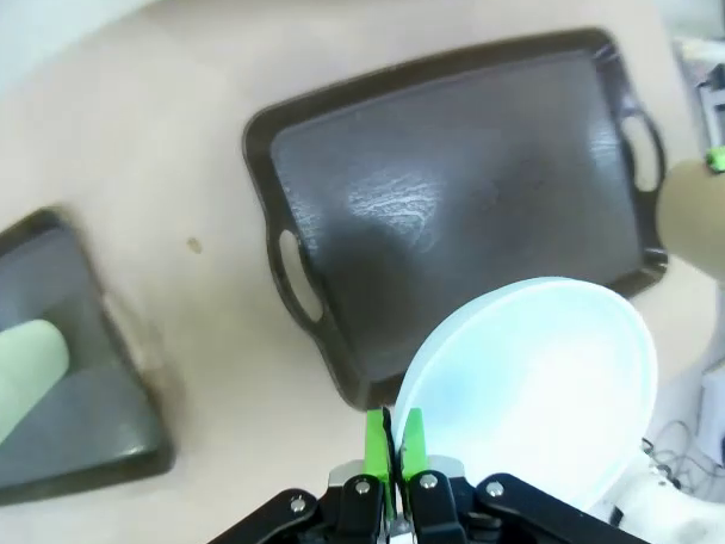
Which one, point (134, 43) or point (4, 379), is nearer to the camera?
point (4, 379)

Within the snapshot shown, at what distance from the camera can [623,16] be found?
374mm

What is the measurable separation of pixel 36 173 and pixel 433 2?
418 mm

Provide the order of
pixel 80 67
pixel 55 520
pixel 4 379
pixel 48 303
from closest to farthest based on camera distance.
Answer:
pixel 4 379 → pixel 80 67 → pixel 48 303 → pixel 55 520

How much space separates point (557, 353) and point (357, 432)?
318 millimetres

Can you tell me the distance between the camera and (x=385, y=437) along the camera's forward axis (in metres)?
0.12

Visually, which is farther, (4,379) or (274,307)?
(274,307)

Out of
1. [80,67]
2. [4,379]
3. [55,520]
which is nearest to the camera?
[4,379]

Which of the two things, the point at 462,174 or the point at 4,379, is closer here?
the point at 4,379

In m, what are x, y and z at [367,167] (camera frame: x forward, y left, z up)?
(0.371, -0.005, 0.091)

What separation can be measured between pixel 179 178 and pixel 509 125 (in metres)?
0.31

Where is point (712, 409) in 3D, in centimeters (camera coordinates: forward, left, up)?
(156.7, -174.0, -67.6)

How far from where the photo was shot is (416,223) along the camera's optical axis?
15.18 inches

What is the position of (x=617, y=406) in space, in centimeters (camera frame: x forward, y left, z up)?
(14.6, -10.1, -5.3)

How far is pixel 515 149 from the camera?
384 millimetres

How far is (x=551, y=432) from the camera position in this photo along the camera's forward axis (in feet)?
0.50

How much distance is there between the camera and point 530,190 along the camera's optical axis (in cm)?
39.2

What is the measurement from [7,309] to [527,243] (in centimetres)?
54.3

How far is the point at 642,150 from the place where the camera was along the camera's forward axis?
0.40 m

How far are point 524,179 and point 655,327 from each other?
0.27 metres

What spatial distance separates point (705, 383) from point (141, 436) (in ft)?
7.69

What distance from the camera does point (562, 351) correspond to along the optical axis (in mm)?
145

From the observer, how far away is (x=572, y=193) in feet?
1.31
